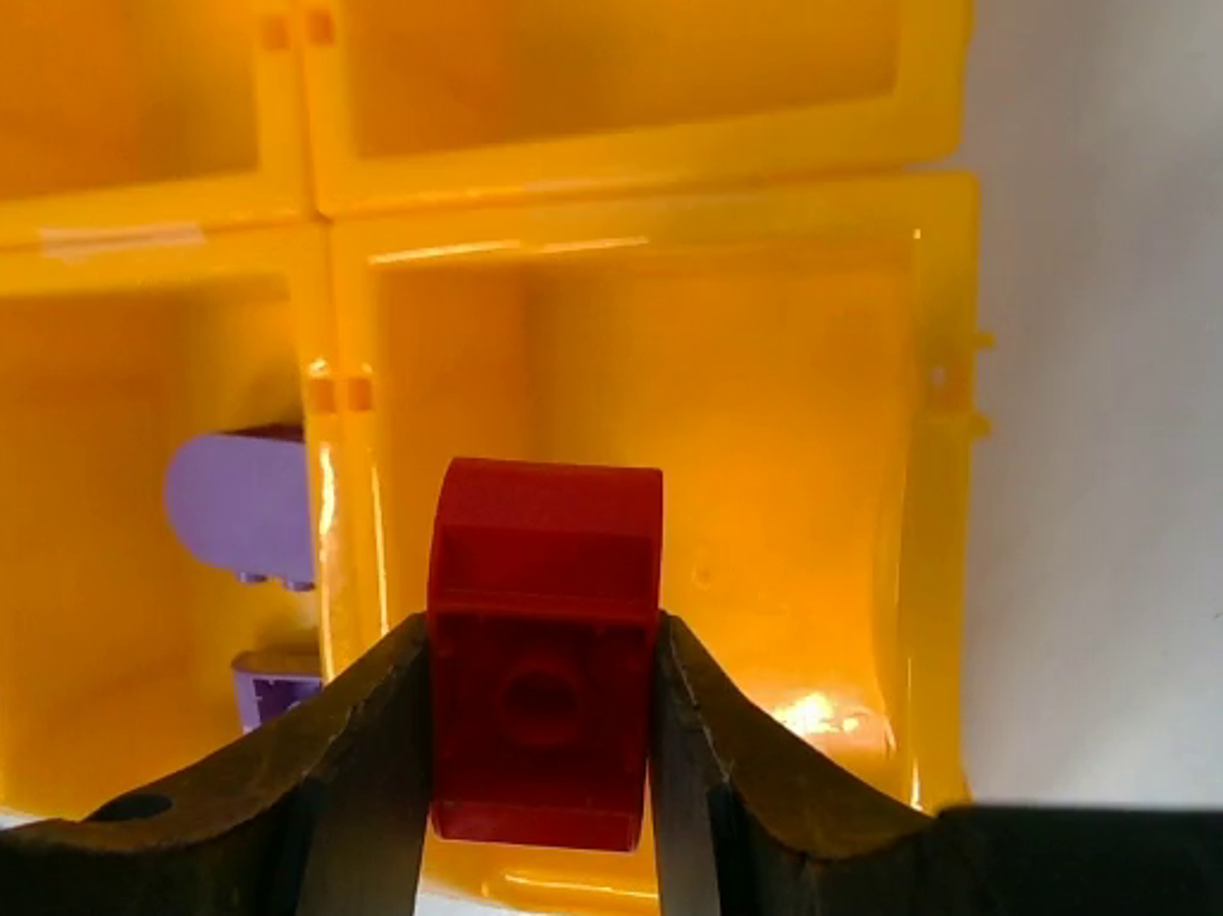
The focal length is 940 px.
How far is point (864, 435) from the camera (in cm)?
23.2
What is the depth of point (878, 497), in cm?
23.4
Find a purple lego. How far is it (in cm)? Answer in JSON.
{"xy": [237, 487], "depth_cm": 25.3}
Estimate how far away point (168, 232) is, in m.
0.19
